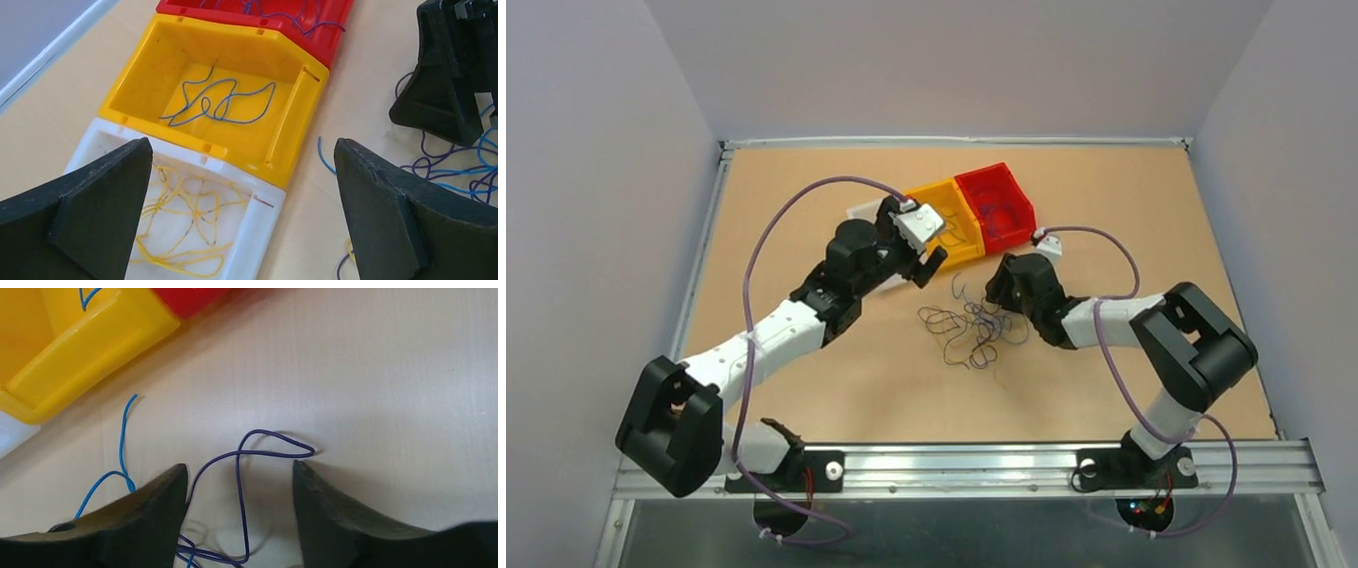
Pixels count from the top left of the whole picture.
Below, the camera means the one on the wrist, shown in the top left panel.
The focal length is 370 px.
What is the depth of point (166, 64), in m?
0.392
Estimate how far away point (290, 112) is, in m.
0.321
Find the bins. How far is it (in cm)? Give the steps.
Location: (299, 101)
Edges: (134, 52), (308, 121)
Apparent span = √((308 - 134)² + (121 - 52)²) = 187 px
Physical span ≈ 17.9 cm
Distance = focal length × physical span / apparent span = 370 × 17.9 / 187 = 35.4 cm
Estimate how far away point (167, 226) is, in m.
0.351
